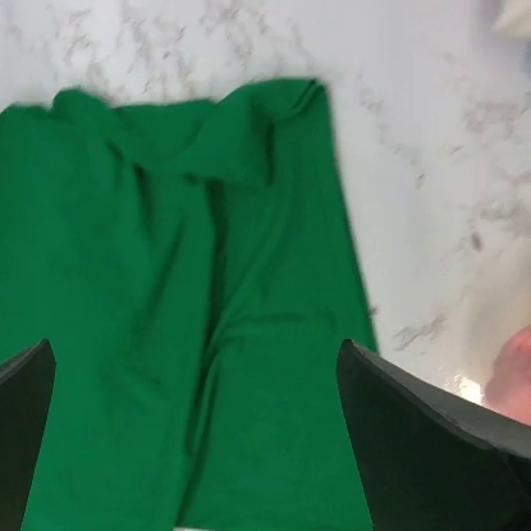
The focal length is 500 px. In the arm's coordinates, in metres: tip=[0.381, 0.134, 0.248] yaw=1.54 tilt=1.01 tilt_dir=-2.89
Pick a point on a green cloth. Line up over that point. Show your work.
Green cloth: pixel (168, 241)
Spot straight below the gripper: (329, 340)
Gap right in the picture ≈ -0.128 m
Gap up in the picture ≈ 0.081 m
Picture right, in the arm's axes = (cos(yaw), sin(yaw)) = (cos(1.54), sin(1.54)) = (0.031, 1.000)
Picture up, in the arm's axes = (-sin(yaw), cos(yaw)) = (-1.000, 0.031)
Move = gap right · picture right + gap up · picture up = -0.128 · (0.031, 1.000) + 0.081 · (-1.000, 0.031) = (-0.085, -0.125) m
New position = tip + move = (0.381, 0.134) + (-0.085, -0.125) = (0.296, 0.009) m
Length of the move = √((-0.085)² + (-0.125)²) = 0.151 m
Lined up already (within 0.02 m)? 0.151 ≥ 0.02, so no
